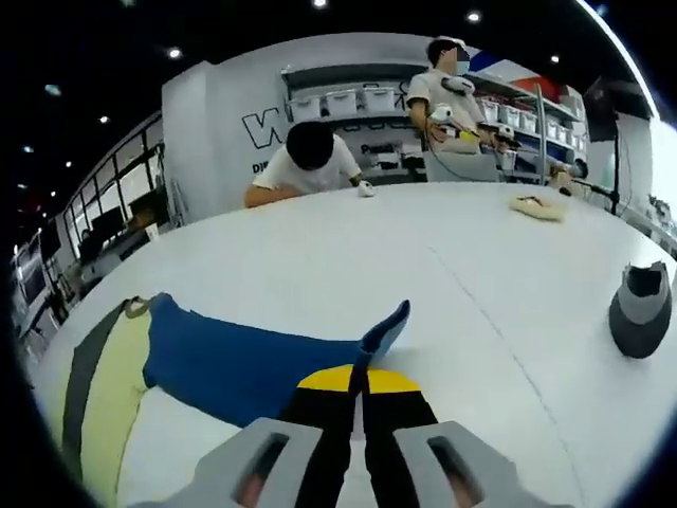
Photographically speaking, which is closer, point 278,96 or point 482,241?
point 482,241

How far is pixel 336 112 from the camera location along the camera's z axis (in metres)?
1.700

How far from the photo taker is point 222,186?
2.219m

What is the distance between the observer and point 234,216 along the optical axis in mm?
815

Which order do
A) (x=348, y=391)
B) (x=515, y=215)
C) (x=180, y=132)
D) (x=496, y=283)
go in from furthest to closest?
1. (x=180, y=132)
2. (x=515, y=215)
3. (x=496, y=283)
4. (x=348, y=391)

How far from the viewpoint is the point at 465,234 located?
402 mm

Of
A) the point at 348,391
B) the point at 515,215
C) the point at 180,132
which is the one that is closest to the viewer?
the point at 348,391

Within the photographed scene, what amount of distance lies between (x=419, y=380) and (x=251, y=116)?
2.865 metres

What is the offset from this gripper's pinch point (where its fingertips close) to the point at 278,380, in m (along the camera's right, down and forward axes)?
(-0.073, 0.048, 0.042)

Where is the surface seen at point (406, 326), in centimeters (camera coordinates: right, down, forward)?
(5.9, 6.6, 21.9)

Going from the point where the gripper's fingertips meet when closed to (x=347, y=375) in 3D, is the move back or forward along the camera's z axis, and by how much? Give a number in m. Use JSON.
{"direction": "back", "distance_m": 0.032}

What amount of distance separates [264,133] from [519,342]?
110.53 inches

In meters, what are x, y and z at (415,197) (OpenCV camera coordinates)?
(0.219, -0.220, 0.705)

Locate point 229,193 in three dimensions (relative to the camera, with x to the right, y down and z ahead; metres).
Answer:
(-1.456, -0.843, 2.325)

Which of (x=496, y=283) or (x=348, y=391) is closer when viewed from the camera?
(x=348, y=391)

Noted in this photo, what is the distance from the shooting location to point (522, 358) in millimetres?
151

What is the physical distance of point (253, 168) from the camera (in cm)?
231.7

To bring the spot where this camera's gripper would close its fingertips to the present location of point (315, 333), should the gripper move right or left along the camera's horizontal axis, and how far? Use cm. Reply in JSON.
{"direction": "left", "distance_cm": 4.7}

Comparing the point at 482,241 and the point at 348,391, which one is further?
the point at 482,241

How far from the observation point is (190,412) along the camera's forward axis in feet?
0.435

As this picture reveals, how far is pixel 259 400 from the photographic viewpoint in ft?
0.493

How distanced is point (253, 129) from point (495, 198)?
2572mm

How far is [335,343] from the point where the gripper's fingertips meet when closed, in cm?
8.7

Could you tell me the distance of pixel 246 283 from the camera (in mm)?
334

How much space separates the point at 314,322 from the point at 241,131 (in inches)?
107.57

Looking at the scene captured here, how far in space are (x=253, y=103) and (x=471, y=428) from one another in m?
2.966

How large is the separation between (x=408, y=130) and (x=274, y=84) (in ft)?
5.631
